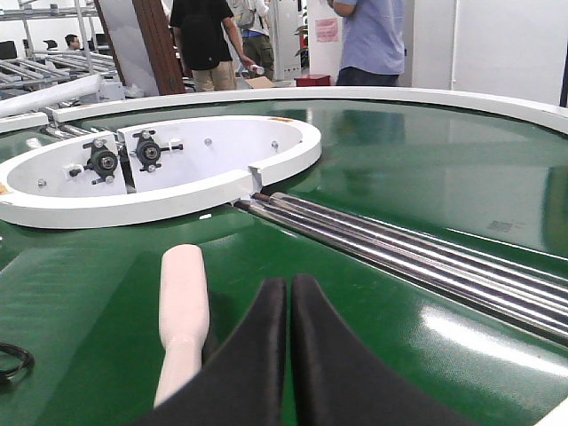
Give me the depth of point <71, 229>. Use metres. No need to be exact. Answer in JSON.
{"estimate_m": 0.62}
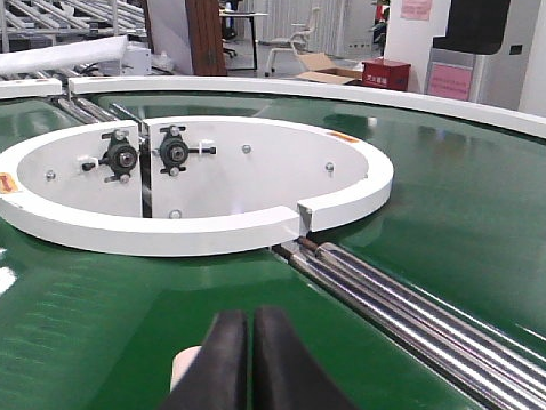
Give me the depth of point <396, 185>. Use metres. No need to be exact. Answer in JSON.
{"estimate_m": 0.97}
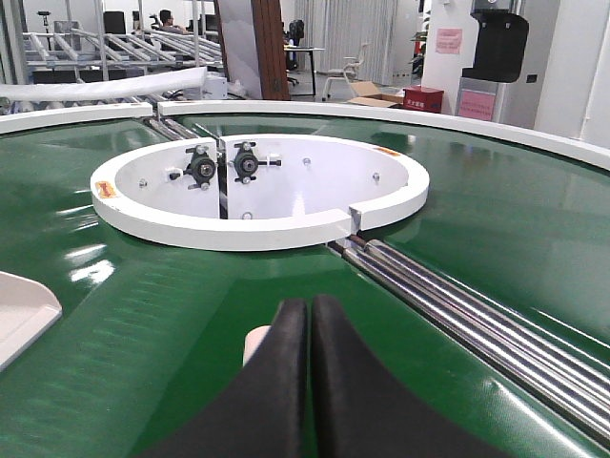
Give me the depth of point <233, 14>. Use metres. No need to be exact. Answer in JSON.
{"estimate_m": 2.22}
